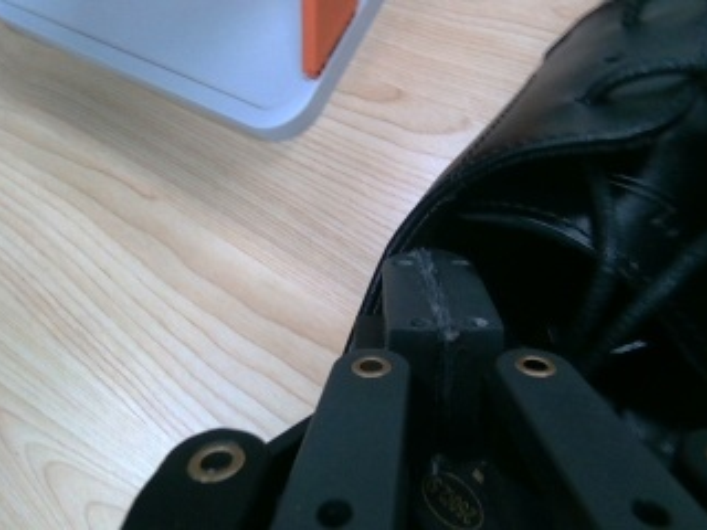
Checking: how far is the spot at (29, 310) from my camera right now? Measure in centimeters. 25.0 centimeters
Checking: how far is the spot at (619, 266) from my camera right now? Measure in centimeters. 7.3 centimeters
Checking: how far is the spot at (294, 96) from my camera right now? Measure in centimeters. 21.1 centimeters
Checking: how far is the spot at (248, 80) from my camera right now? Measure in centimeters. 22.3 centimeters
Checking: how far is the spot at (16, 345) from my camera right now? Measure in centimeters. 24.8 centimeters
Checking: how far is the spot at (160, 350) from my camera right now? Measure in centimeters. 22.1 centimeters
